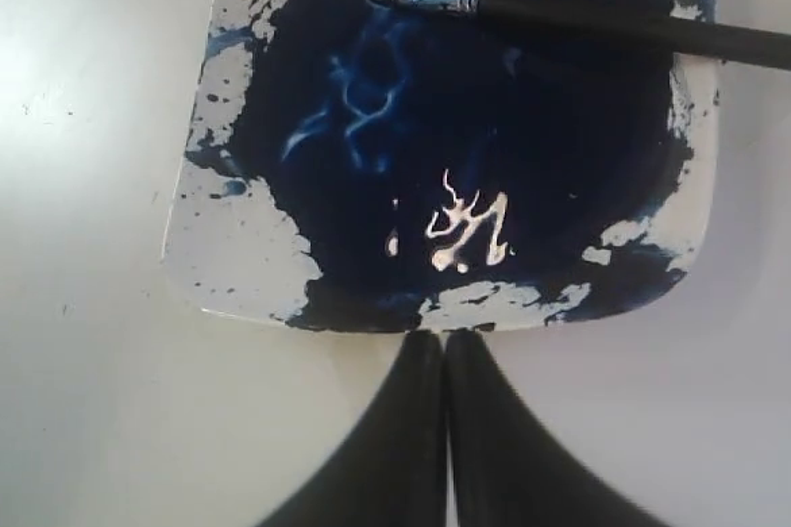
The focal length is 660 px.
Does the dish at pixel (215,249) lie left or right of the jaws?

left

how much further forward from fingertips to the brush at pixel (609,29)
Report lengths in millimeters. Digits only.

166

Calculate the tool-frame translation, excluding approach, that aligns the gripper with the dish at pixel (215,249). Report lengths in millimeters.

left 101, down 56

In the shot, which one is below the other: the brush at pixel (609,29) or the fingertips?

the fingertips

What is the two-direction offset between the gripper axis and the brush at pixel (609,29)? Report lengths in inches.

right 2.8, up 1.8

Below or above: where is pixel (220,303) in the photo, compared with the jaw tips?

above

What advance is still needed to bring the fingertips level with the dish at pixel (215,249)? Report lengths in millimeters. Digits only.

187

